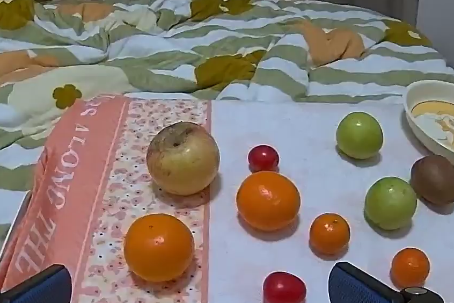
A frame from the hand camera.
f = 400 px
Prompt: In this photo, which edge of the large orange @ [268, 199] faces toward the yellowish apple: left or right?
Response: left

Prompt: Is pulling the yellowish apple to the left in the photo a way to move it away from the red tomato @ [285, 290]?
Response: yes

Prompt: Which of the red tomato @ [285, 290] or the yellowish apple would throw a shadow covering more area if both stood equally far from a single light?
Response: the yellowish apple

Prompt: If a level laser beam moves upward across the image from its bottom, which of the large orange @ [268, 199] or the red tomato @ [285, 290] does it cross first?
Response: the red tomato

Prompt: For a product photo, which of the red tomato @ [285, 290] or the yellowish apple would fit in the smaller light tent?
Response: the red tomato

